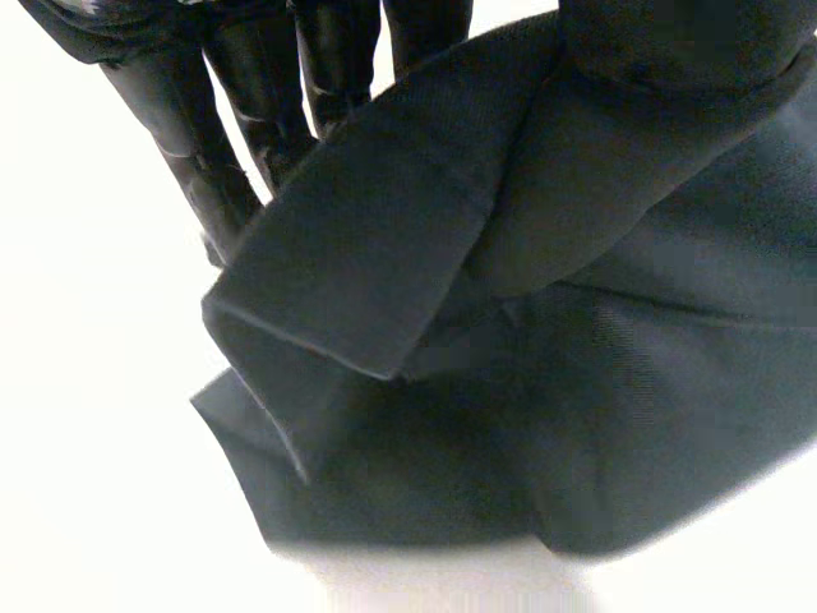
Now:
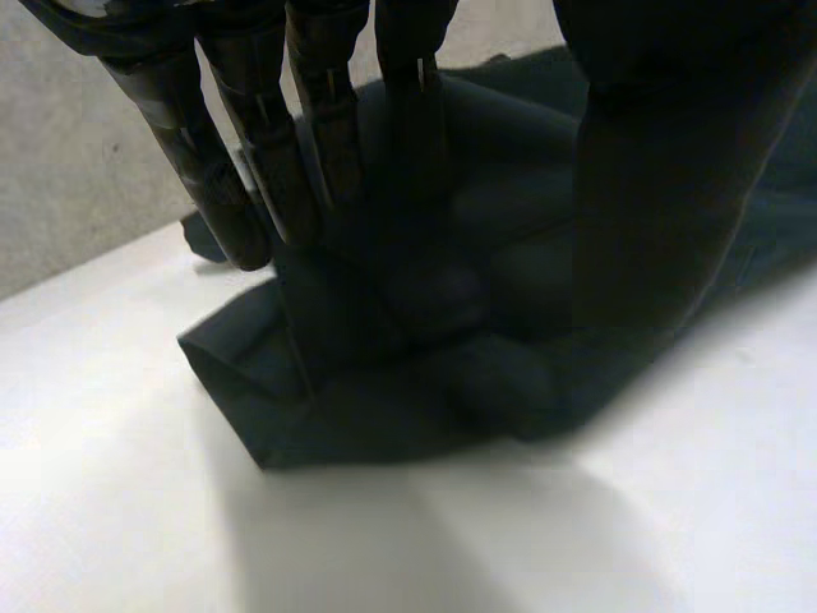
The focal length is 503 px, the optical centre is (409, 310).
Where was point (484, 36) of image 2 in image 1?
out of view
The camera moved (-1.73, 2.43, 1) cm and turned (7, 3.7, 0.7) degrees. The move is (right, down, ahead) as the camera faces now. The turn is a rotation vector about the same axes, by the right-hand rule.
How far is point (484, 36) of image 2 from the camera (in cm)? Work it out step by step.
Same point in image 1: out of view, so can't triangulate
Depth ≈ 75.0 cm
